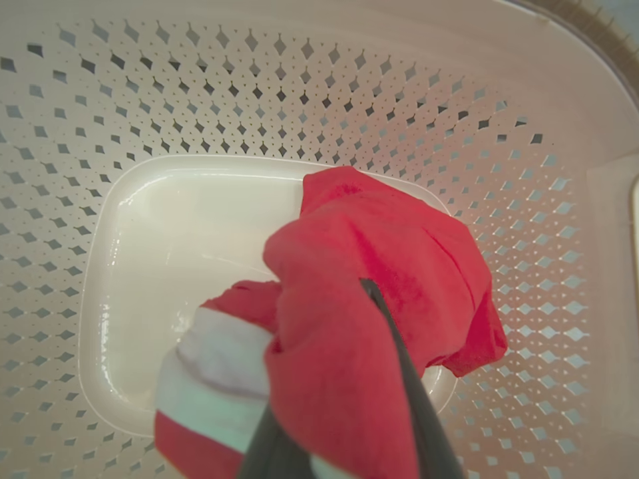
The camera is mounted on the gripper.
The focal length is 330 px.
The basket at [330, 100] sits 21.0 cm from the camera.
From where the picture was taken, the spot at pixel [44, 246] is about 17.8 cm away.
The spot at pixel [100, 240] lies at roughly 21.0 cm from the camera.
The spot at pixel [269, 73] is at a depth of 19.7 cm.
